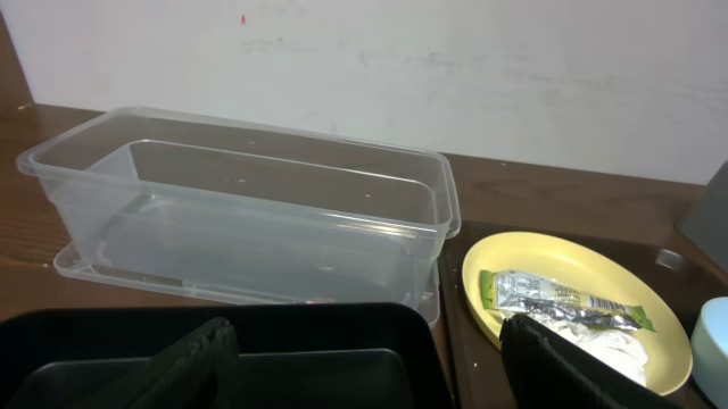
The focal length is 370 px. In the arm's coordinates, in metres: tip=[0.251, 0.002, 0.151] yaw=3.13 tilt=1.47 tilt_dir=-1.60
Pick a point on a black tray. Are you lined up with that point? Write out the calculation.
Black tray: at (332, 356)
Going straight down, the gripper lands: below the picture
Offset right in the picture ≈ -0.002 m
Offset up in the picture ≈ 0.109 m
Picture right, in the arm's axes = (cos(yaw), sin(yaw)) = (cos(3.13), sin(3.13)) = (-1.000, 0.012)
Picture up, in the arm's axes = (-sin(yaw), cos(yaw)) = (-0.012, -1.000)
Move = offset right * picture right + offset up * picture up = -0.002 * (-1.000, 0.012) + 0.109 * (-0.012, -1.000) = (0.001, -0.109) m
Target = tip + move = (0.251, 0.002) + (0.001, -0.109) = (0.252, -0.107) m
Length of the move = sqrt(0.001^2 + (-0.109)^2) = 0.109 m
Lined up (within 0.02 m)? 0.109 >= 0.02, so no
